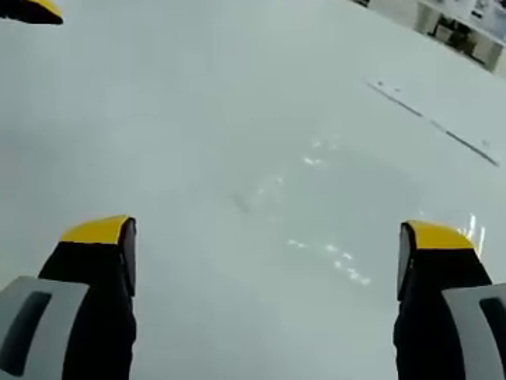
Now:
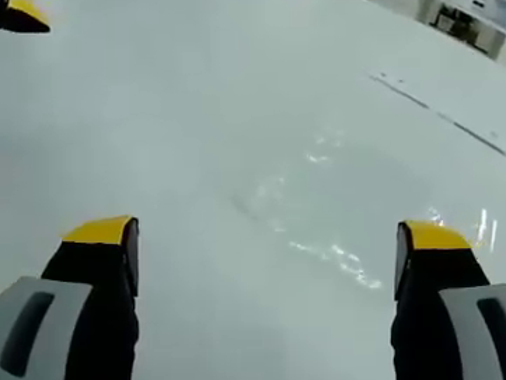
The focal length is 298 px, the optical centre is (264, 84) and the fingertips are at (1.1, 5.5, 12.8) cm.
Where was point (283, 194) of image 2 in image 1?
[281, 194]
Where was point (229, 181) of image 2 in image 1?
[228, 182]
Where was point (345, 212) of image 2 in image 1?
[341, 214]
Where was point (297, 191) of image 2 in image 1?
[295, 192]
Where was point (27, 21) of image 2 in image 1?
[40, 13]
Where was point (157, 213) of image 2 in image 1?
[156, 213]
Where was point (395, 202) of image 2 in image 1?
[390, 207]
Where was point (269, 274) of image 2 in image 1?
[269, 270]
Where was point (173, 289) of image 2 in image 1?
[171, 288]
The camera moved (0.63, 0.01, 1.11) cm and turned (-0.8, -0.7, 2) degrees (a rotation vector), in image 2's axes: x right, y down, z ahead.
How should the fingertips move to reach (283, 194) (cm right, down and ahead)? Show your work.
Match in image 1: (281, 194)
Lens distortion: small
Without the rotation = (281, 194) rotated by (0.8, 0.7, -2) degrees = (288, 189)
Disparity in x = 288 − 283 = 5 px, too small to triangulate
Estimated depth ≈ 26.8 cm
Right of the camera ≈ 1.8 cm
Down from the camera ≈ 10.4 cm
Offset = (right, down, depth) − fingertips = (1.8, 10.4, 26.8) − (1.1, 5.5, 12.8) = (0.7, 4.9, 14.0) cm
Would the fingertips close on that exact spot? no
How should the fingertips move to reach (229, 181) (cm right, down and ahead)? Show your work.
Match in image 1: (228, 182)
Lens distortion: small
Without the rotation = (228, 182) rotated by (0.8, 0.7, -2) degrees = (235, 178)
Disparity in x = 235 − 229 = 6 px, too small to triangulate
Estimated depth ≈ 26.9 cm
Right of the camera ≈ -3.3 cm
Down from the camera ≈ 9.2 cm
Offset = (right, down, depth) − fingertips = (-3.3, 9.2, 26.9) − (1.1, 5.5, 12.8) = (-4.4, 3.7, 14.1) cm
Would the fingertips close on that exact spot? no
